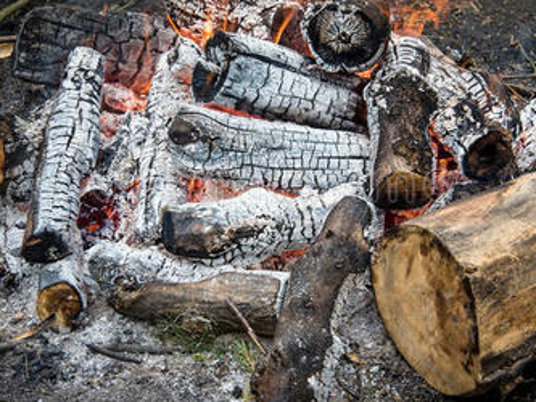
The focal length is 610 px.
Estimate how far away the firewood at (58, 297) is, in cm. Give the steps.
Edges: (61, 259), (61, 330)
Actual span ≈ 31.9 cm
Span in the image = 330 − 259 = 71 px
Distance = focal length × actual span ÷ span in the image = 610 × 31.9 ÷ 71 = 274.1 cm
